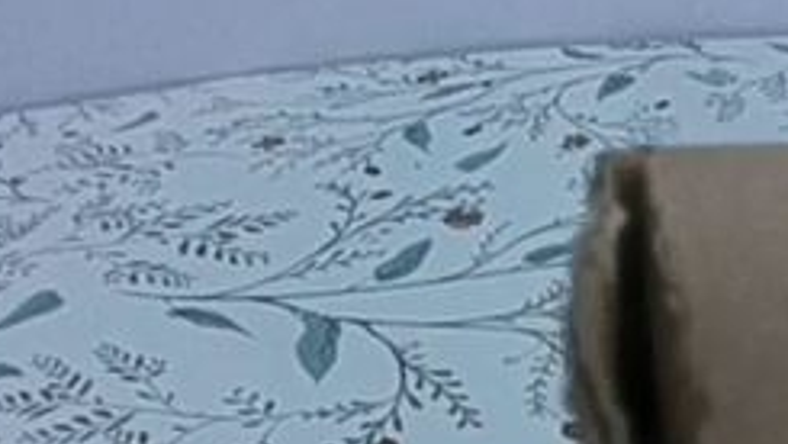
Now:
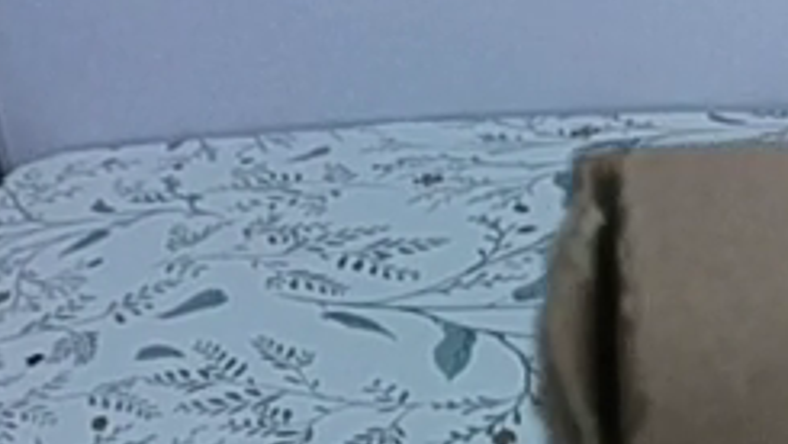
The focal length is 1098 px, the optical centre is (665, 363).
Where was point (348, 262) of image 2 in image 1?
[191, 247]
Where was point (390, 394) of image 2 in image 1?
[254, 404]
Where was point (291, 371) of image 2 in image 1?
[141, 384]
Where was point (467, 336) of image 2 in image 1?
[330, 327]
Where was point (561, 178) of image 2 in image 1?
[411, 132]
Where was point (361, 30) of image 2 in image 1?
out of view
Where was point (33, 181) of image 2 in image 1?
out of view
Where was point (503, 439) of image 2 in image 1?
out of view
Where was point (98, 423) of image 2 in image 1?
out of view
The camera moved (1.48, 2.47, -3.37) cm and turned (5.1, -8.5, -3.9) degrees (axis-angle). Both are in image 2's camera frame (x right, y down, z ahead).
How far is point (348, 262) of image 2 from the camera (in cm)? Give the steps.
Same point in image 1: (191, 247)
Lens distortion: too large to triangulate
Depth ≈ 46.4 cm
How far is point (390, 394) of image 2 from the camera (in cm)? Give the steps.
Same point in image 1: (254, 404)
Lens distortion: too large to triangulate
Depth ≈ 37.5 cm
